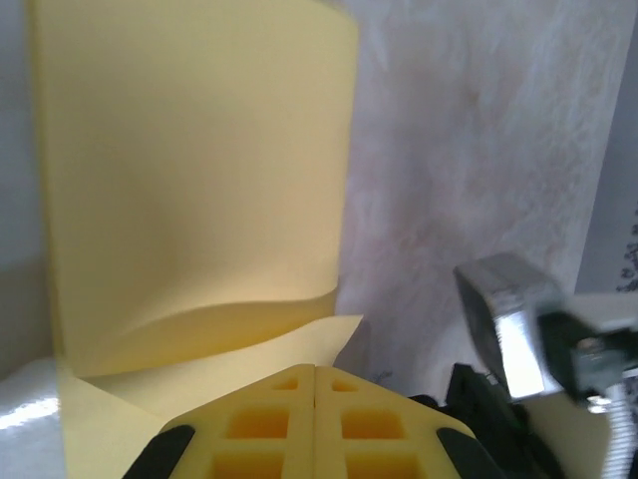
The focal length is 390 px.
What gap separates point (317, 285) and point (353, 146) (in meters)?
0.055

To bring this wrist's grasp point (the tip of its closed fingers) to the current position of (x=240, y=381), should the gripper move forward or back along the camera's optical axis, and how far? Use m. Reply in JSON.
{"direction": "forward", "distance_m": 0.039}

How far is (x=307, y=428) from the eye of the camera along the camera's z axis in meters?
0.064

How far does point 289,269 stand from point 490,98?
16.9 centimetres

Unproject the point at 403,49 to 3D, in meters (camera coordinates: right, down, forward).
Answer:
(0.037, -0.079, 0.159)

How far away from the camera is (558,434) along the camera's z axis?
14.1cm

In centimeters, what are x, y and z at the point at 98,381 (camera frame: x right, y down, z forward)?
(-5.4, 3.5, 9.9)

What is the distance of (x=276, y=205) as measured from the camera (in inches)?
5.06

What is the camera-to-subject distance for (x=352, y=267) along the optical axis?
0.537 ft

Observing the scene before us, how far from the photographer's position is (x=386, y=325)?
192 millimetres

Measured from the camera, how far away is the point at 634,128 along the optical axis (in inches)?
19.34

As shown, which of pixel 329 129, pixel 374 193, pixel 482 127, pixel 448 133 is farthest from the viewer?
pixel 482 127

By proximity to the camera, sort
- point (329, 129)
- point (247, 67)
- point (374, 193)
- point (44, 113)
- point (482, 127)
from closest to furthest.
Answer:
point (44, 113) < point (247, 67) < point (329, 129) < point (374, 193) < point (482, 127)

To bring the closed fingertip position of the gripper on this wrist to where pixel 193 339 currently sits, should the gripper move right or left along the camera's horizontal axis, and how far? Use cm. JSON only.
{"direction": "left", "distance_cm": 3.6}

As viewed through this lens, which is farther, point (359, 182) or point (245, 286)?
point (359, 182)

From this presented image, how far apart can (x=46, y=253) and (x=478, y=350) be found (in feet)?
0.502

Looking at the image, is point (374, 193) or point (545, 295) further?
point (374, 193)

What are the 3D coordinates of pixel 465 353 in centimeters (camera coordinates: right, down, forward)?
(10.7, 7.8, 27.4)

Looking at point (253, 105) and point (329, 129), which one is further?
point (329, 129)

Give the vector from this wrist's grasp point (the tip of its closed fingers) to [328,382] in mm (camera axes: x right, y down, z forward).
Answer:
(2, -5, -13)

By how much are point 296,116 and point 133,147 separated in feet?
0.176

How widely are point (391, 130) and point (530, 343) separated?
3.79 inches

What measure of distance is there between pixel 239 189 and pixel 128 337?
0.051 meters

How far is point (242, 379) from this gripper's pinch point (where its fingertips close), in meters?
0.048

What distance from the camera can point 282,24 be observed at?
116mm

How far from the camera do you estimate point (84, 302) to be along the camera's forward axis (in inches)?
3.66

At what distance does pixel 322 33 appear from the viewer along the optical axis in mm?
128
